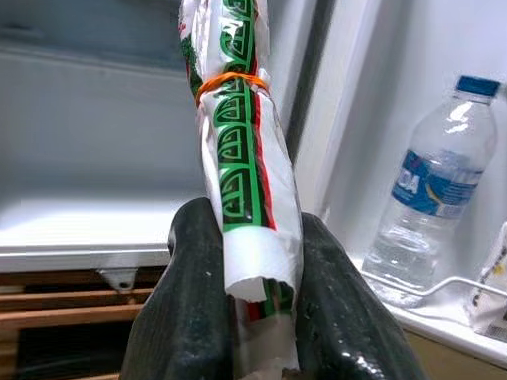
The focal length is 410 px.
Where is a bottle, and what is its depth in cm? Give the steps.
Pixel: (450, 153)
Edges: (399, 283), (477, 78)
Apparent size = √((477 - 399)² + (283 - 78)²) = 219 px
True size ≈ 18.8 cm
Depth = focal length × true size / apparent size = 410 × 18.8 / 219 = 35.2 cm
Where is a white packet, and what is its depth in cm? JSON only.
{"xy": [499, 318], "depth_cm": 35.0}
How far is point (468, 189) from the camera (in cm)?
33.1
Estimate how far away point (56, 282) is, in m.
0.469
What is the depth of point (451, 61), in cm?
35.3
